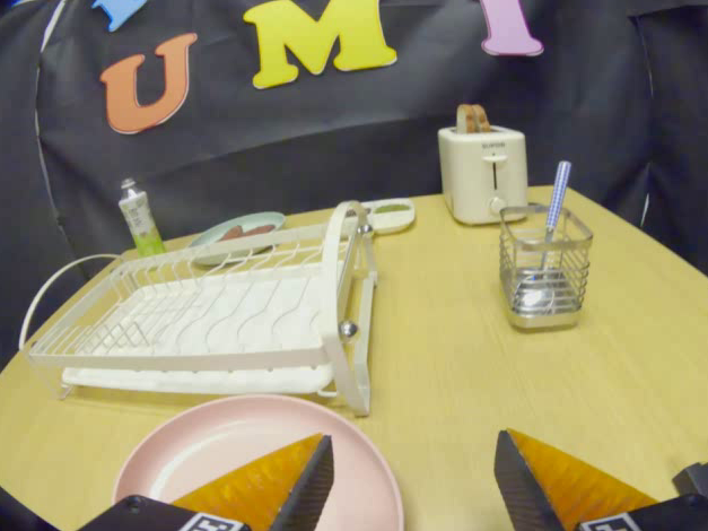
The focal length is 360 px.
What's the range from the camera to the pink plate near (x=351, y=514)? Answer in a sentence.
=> In camera coordinates, the pink plate near (x=351, y=514) has a depth of 17.0 cm.
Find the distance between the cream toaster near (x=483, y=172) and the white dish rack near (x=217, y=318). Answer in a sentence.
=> The distance of the cream toaster near (x=483, y=172) from the white dish rack near (x=217, y=318) is about 42.7 cm.
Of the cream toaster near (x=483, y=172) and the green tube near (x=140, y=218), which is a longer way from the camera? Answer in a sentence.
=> From the camera's viewpoint, the farther of the cream toaster near (x=483, y=172) and the green tube near (x=140, y=218) is the green tube.
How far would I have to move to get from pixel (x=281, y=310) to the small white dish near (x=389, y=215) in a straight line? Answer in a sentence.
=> The real-world distance between pixel (x=281, y=310) and the small white dish near (x=389, y=215) is approximately 33.9 cm.
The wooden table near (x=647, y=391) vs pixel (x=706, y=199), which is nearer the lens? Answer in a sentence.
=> Out of the wooden table near (x=647, y=391) and pixel (x=706, y=199), closest to the camera is the wooden table near (x=647, y=391).
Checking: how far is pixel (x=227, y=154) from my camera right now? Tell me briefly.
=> Measured from the camera, pixel (x=227, y=154) is 82.5 cm away.
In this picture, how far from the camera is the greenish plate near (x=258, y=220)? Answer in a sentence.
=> The camera sees the greenish plate near (x=258, y=220) at a depth of 78.1 cm.
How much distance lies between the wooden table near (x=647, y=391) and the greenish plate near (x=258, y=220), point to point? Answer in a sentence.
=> distance from the wooden table near (x=647, y=391) to the greenish plate near (x=258, y=220) is roughly 76.3 cm
